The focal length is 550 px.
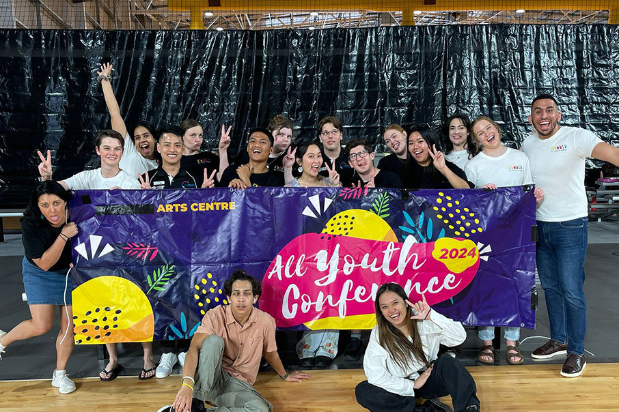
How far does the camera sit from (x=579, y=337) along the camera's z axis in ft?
12.6

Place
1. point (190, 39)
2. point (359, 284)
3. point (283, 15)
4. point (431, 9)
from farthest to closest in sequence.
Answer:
point (283, 15), point (431, 9), point (190, 39), point (359, 284)

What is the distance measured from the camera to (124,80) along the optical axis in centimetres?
897

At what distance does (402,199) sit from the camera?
13.4 ft

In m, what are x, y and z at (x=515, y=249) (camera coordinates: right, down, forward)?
(1.54, 0.33, 4.06)

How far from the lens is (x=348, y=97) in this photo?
9053 millimetres

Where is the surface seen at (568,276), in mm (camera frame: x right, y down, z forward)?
(1842, 504, 3871)

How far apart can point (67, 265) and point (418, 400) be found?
101 inches

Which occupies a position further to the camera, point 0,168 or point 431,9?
point 431,9

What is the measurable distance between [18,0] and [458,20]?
16.1 meters

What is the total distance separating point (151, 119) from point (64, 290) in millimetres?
5598

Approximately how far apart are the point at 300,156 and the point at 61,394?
7.85ft

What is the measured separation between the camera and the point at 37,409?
139 inches

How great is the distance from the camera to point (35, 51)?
9012 millimetres

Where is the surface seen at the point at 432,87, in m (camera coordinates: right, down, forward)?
(2.03, -1.95, 9.05)

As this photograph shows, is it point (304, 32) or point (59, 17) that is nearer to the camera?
point (304, 32)

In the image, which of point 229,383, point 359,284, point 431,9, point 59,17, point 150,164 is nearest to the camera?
point 229,383

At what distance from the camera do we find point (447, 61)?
9.05 meters

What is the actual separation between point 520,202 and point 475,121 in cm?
69

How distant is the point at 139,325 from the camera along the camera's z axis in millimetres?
3966

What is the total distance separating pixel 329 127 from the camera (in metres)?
4.64

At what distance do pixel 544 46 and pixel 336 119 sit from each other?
20.0 ft

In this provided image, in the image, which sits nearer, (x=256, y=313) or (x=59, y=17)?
(x=256, y=313)
